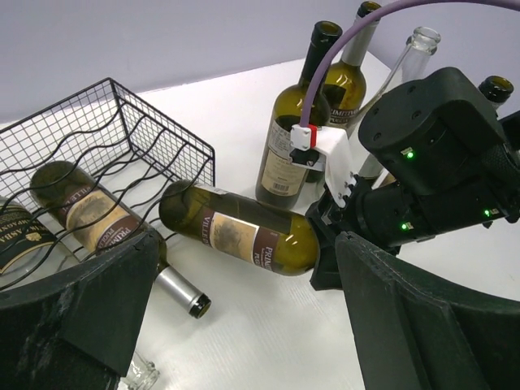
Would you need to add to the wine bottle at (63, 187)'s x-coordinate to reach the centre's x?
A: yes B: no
A
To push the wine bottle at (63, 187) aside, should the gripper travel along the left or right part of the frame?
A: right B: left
B
